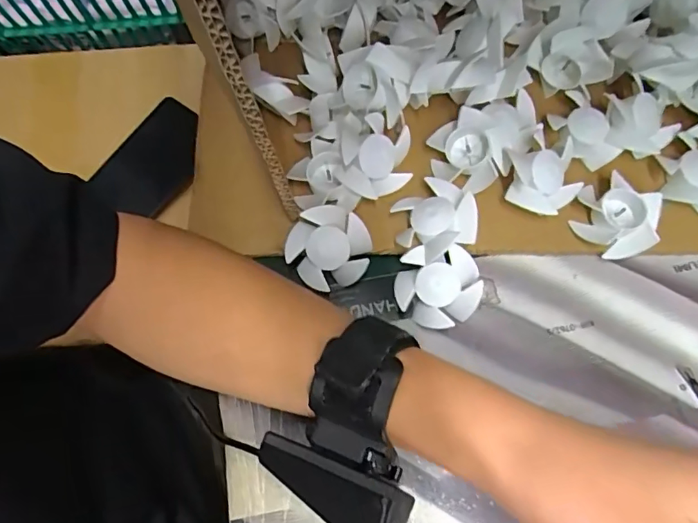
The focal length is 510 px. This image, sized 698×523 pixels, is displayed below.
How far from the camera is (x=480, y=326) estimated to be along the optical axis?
11.07 inches

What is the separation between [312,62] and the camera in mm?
291

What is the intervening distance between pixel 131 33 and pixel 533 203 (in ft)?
1.91

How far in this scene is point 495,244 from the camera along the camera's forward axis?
0.956ft

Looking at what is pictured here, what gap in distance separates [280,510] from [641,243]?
0.24 metres

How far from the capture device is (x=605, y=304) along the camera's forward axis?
0.938ft

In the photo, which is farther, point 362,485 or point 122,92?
point 122,92

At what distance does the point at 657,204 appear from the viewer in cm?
27.9

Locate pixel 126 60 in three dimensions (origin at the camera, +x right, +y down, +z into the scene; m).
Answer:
(-0.236, -0.214, 0.535)

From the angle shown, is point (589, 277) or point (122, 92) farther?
point (122, 92)

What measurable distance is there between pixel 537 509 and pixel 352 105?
0.22 meters

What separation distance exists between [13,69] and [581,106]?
55.1 cm

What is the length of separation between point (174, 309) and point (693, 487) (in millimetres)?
213

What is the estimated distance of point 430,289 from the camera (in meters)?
0.27

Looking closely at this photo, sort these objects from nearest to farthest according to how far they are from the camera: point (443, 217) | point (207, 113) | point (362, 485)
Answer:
point (362, 485) < point (443, 217) < point (207, 113)

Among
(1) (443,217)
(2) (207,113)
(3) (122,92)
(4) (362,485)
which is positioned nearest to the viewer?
(4) (362,485)

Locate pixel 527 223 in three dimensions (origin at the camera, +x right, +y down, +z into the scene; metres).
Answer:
(0.103, -0.022, 0.292)

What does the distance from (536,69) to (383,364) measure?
8.32 inches

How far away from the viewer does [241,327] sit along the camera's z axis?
0.23 m

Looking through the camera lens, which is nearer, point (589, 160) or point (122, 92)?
point (589, 160)

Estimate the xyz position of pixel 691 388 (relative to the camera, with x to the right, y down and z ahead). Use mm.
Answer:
(181, 67, 268)

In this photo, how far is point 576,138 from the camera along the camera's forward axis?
29.2 centimetres

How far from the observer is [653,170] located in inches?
11.84
